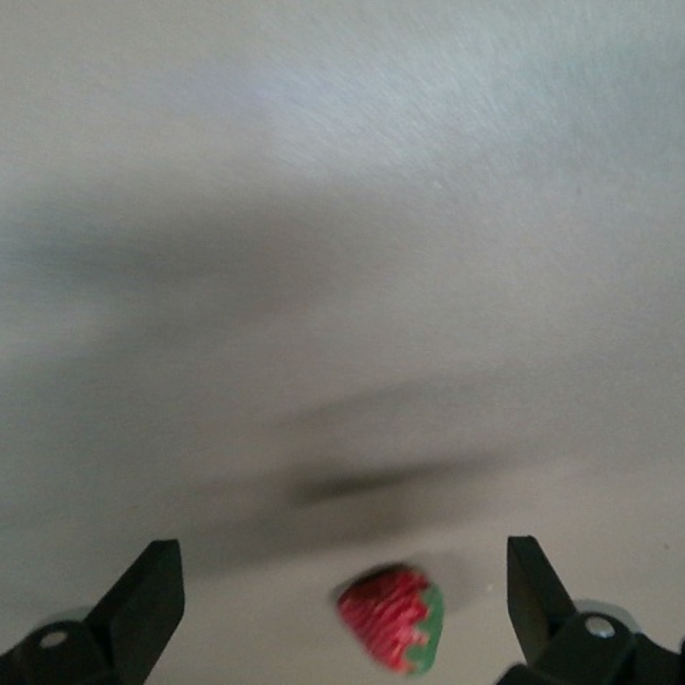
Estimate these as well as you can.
width (the berry located at [393, 615]) (inches):
1.3
the berry located at [393, 615] observed depth (inches):
7.2
